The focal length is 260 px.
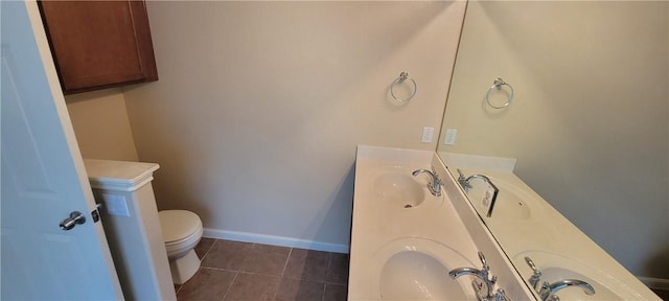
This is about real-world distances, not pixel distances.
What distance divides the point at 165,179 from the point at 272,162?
0.91 m

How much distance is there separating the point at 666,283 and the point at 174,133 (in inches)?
94.1

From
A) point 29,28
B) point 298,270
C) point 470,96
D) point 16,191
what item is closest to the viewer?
point 29,28

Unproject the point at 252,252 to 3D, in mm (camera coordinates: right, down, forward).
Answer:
(-657, 816, 2096)

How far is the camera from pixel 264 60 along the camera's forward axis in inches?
65.9

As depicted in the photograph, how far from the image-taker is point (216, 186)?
6.77ft

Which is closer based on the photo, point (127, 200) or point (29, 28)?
point (29, 28)

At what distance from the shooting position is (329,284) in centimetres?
183

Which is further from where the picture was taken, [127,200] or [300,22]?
[300,22]

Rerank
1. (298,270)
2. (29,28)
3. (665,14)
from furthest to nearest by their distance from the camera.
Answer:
(298,270), (29,28), (665,14)

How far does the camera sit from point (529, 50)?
1.17 m

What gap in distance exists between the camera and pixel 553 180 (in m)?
0.87

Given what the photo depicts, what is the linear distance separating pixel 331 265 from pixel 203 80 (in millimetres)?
1622

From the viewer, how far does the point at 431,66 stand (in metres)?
1.59

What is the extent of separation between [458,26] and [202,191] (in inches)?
83.9

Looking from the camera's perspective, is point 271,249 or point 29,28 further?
point 271,249

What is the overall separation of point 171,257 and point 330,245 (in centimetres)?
111

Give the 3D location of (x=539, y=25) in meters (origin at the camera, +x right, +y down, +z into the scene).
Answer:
(0.89, -0.54, 1.13)

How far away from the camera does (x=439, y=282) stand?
3.19 ft

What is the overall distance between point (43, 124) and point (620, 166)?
1.76 m

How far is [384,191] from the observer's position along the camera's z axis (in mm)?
1651

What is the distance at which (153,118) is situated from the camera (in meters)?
1.91

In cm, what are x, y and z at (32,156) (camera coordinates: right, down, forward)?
(-109, 2, 95)
